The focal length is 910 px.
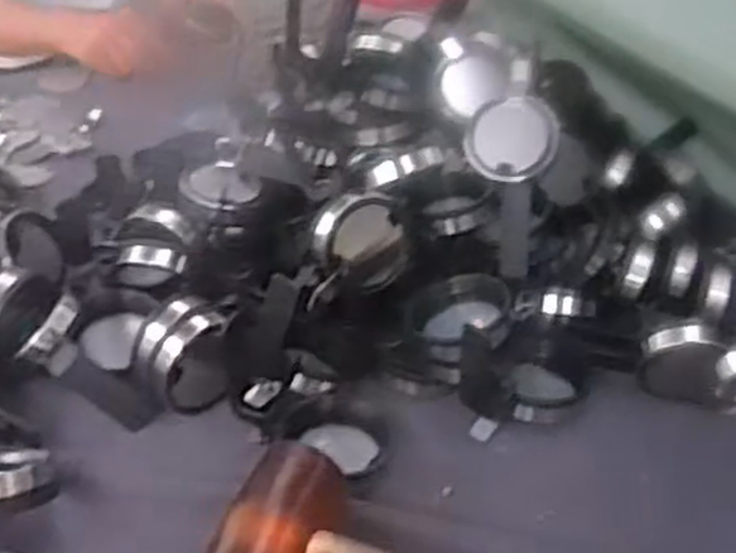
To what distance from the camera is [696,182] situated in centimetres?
73.3

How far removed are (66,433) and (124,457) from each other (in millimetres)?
45

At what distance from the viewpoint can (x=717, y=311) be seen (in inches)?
24.68

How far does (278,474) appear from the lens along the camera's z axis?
521mm

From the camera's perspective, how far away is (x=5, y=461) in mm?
552

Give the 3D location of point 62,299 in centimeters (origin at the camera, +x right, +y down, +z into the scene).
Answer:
(-20.8, 1.5, 63.3)

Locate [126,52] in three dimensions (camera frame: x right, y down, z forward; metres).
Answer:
(-0.280, -0.260, 1.049)

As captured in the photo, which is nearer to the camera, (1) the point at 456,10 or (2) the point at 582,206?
(2) the point at 582,206

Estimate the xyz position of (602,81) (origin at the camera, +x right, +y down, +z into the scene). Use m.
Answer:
(0.251, -0.208, 0.951)

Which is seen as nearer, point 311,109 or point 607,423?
point 607,423

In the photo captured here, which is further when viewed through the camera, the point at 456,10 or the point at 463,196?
the point at 456,10

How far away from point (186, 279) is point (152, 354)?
0.304ft

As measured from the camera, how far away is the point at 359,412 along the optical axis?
59.3cm

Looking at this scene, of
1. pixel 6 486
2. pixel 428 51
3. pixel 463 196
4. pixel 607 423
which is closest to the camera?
pixel 6 486

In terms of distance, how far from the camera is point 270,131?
0.722 m

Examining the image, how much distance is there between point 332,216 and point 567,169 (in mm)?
229

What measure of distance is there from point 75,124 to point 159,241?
0.370 meters

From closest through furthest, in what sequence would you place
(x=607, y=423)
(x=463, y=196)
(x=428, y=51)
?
(x=607, y=423) < (x=463, y=196) < (x=428, y=51)

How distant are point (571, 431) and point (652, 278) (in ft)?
0.446

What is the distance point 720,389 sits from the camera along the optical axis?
60.7 centimetres

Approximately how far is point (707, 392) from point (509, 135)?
0.749ft

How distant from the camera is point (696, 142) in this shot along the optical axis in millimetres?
870

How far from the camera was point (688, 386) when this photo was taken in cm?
59.8
